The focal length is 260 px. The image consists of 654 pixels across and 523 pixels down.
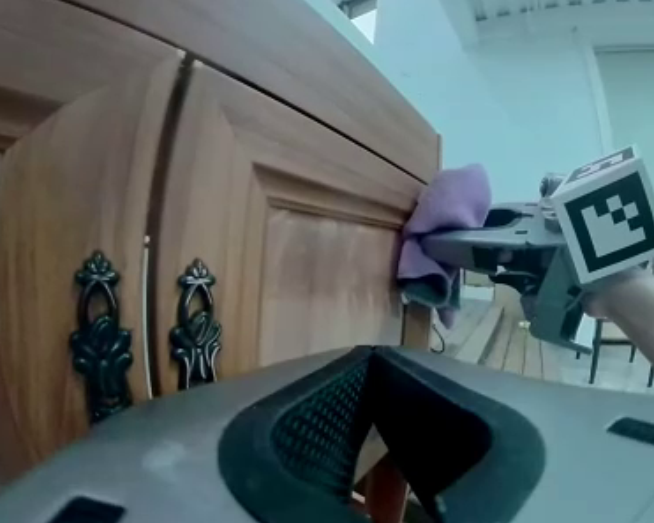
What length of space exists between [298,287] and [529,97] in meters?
2.59

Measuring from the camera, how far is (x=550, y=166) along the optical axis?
1.55 metres

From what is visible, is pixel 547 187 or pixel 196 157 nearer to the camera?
pixel 196 157

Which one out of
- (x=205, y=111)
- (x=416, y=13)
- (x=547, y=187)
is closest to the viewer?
(x=205, y=111)

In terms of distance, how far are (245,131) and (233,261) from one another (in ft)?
0.19

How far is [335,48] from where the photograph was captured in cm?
13.6

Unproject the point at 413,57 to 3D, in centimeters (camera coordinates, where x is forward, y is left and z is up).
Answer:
(218.9, -86.8, 214.6)

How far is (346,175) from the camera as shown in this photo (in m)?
0.16

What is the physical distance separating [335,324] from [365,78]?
0.584ft

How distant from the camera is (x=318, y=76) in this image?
0.427ft

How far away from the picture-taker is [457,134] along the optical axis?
2010 mm

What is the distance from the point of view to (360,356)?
4.10 inches

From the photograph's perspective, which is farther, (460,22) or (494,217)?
(460,22)

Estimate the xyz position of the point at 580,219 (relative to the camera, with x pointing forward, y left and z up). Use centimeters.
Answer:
(11.7, -15.2, 2.0)

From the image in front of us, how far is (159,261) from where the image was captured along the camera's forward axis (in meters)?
0.09

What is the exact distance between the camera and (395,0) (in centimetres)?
223.3

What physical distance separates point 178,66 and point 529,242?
0.22 meters

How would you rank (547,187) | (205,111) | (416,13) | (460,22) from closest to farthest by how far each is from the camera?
(205,111) < (547,187) < (460,22) < (416,13)

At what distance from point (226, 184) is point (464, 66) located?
9.332 feet

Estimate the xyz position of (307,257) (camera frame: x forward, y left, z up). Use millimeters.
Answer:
(155, 11, 2)

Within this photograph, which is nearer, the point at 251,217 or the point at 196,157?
the point at 196,157

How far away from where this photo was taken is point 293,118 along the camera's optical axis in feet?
0.41

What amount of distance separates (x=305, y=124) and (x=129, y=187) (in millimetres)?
90
